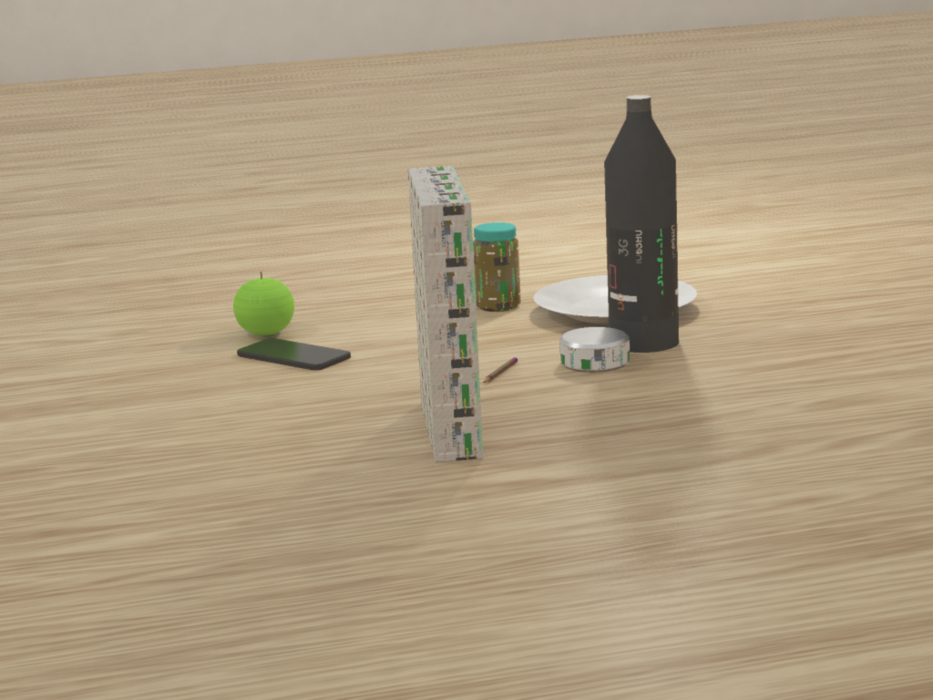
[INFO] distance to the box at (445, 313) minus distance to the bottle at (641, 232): -0.35 m.
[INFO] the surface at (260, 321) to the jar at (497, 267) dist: 0.33 m.
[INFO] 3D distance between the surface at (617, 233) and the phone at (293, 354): 0.43 m.
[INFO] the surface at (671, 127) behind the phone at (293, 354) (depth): 1.52 m.
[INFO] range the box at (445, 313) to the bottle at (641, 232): 0.43 m.
